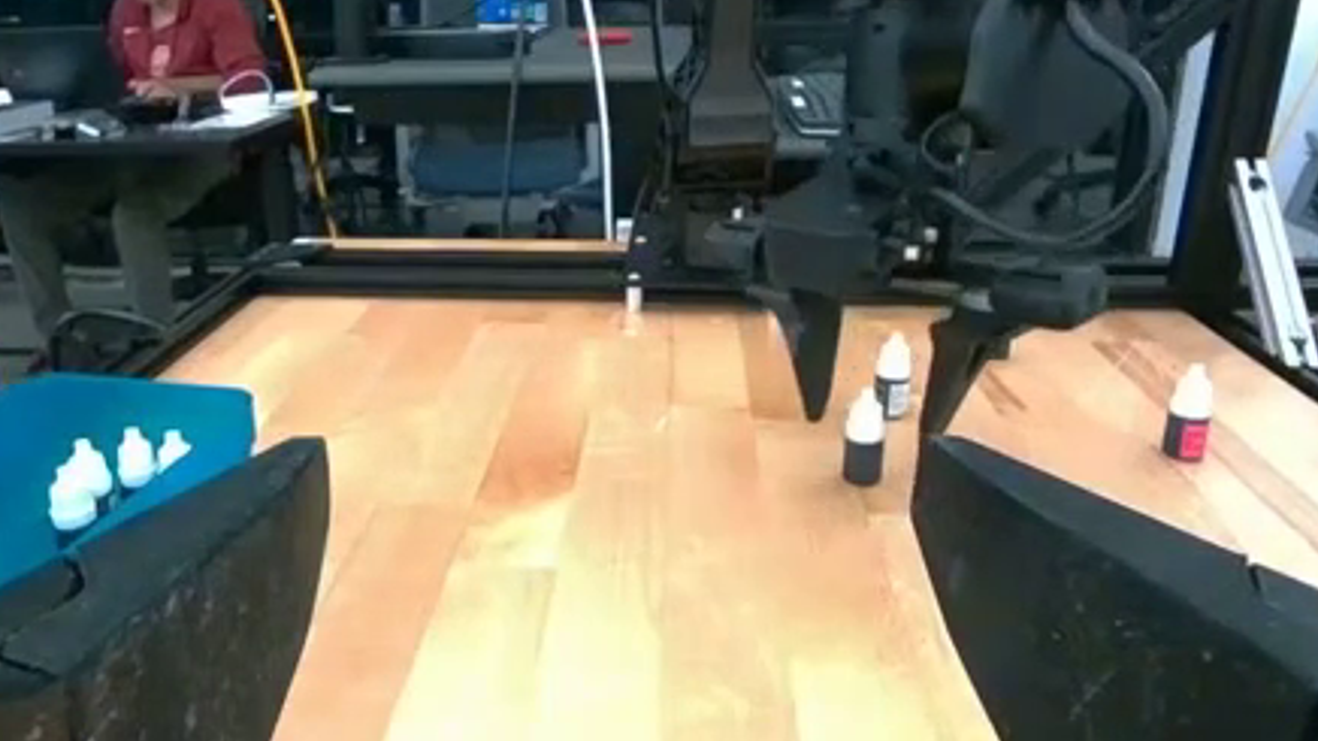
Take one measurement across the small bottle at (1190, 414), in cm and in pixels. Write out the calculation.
Physical size ≈ 5.0 cm
Edge pixels: (1181, 461), (1200, 366)
Apparent size = √((1200 - 1181)² + (461 - 366)²) = 97 px
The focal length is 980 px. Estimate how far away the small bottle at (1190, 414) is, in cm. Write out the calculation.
Depth = focal length × physical size / apparent size = 980 × 5.0 / 97 = 50.5 cm
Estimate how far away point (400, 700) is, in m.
0.350
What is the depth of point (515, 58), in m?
1.155
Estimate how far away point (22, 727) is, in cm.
5.5
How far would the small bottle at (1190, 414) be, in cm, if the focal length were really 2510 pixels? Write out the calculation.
Depth = focal length × physical size / apparent size = 2510 × 5.0 / 97 = 129.4 cm
